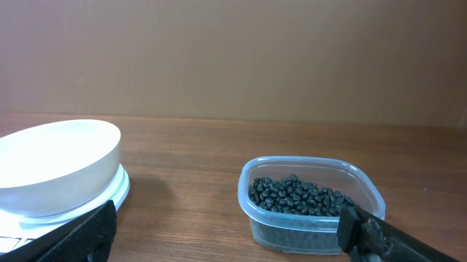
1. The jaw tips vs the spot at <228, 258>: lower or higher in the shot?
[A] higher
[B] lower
A
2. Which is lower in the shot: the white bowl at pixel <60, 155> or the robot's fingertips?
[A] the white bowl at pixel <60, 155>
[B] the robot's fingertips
B
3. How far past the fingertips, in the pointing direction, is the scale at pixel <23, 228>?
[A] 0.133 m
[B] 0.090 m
A
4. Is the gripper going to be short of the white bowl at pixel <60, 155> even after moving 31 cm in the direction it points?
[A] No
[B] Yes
A
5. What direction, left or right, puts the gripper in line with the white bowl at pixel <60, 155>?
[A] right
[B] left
B
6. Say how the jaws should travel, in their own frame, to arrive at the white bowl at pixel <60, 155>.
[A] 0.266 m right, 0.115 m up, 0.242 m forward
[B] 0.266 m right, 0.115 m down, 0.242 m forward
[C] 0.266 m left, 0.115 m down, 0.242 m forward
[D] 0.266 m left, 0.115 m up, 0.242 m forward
C
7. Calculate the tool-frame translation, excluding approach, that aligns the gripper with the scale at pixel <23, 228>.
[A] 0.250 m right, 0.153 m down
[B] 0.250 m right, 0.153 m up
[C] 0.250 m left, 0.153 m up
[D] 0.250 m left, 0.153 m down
D
